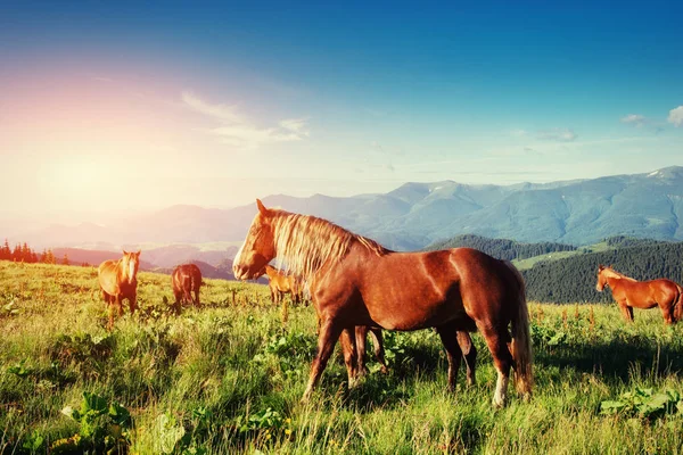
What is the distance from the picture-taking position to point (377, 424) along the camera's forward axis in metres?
4.05

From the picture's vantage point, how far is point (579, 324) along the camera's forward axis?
11414 mm

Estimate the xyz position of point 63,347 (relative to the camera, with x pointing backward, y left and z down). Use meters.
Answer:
(-6.00, 4.09, 1.77)

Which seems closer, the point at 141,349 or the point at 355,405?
the point at 355,405

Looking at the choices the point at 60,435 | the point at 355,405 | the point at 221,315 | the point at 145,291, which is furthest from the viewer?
the point at 145,291

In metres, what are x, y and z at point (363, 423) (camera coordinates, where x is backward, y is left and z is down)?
(-3.98, -0.22, 1.91)

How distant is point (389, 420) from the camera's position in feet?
13.3

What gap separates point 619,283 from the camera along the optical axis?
57.2ft

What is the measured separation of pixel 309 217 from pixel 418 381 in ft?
8.97

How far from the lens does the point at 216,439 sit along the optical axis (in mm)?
3791

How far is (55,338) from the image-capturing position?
6227mm

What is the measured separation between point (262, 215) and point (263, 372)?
2177 millimetres

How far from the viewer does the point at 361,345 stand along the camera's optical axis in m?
6.32

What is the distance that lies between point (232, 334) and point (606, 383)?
5.68m

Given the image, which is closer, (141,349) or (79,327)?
(141,349)

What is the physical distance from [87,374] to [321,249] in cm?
346

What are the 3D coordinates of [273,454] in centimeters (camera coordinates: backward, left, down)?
(-318, 53, 177)

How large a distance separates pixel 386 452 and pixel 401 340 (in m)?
3.61

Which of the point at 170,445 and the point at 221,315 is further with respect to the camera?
the point at 221,315

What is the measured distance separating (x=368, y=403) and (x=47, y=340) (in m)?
4.97

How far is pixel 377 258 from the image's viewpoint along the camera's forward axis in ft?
17.4

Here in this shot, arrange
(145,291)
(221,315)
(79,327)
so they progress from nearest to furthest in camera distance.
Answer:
1. (79,327)
2. (221,315)
3. (145,291)

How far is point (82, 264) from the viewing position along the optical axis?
30.4 metres
